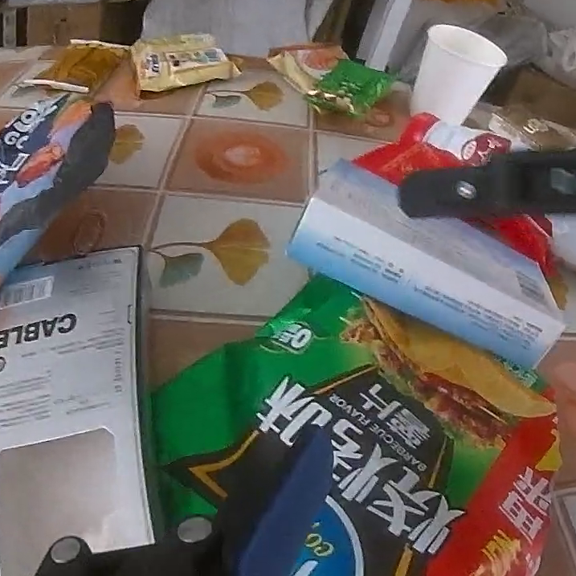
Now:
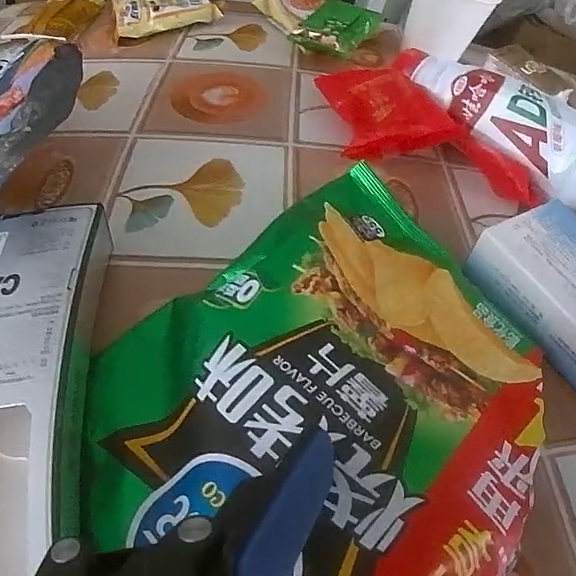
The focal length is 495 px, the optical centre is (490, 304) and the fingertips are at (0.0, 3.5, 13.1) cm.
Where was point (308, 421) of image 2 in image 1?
[362, 448]
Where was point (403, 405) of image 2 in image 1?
[442, 435]
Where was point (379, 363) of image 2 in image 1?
[419, 401]
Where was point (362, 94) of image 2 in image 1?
[378, 158]
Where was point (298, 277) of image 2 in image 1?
[345, 328]
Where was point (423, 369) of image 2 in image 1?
[455, 407]
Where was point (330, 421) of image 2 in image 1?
[383, 448]
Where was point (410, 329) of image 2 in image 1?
[441, 373]
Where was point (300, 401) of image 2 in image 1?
[356, 432]
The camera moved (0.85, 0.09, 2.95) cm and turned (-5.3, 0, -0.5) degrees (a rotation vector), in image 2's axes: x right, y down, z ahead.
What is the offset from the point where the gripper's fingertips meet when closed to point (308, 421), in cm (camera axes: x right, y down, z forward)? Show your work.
In image 1: (362, 448)
Lens distortion: too large to triangulate
Depth ≈ 12.9 cm
Right of the camera ≈ -5.1 cm
Down from the camera ≈ 3.3 cm
From the fingertips = (right, down, depth) - fingertips = (-5.1, 3.3, 12.9) - (0.0, 3.5, 13.1) = (-5.1, -0.2, -0.2) cm
Would the fingertips close on that exact spot? no
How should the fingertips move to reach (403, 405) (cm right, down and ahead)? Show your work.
In image 1: (442, 435)
Lens distortion: small
Without the rotation = (442, 435) rotated by (5.3, 0, 0.5) degrees = (442, 387)
Disparity in x = 442 - 403 = 39 px
Pixels from centre = 442 - 490 = -48 px
Depth = (focal length * move right - pixels from centre * move ahead) / disparity = (495 * 0.85 - (-48) * 2.95) / 39 = (420.75 - (-141.6)) / 39 = 562.35 / 39 = 14.4 cm
Right of the camera = (x - centre x) * depth / focal length = (403 - 490) * 14.4 / 495 = -2.5 cm
Down from the camera = (y - centre y) * depth / focal length = (405 - 304) * 14.4 / 495 = 2.9 cm
From the fingertips = (right, down, depth) - fingertips = (-2.5, 2.9, 14.4) - (0.0, 3.5, 13.1) = (-2.5, -0.6, 1.3) cm
Would the fingertips close on that exact spot? maybe
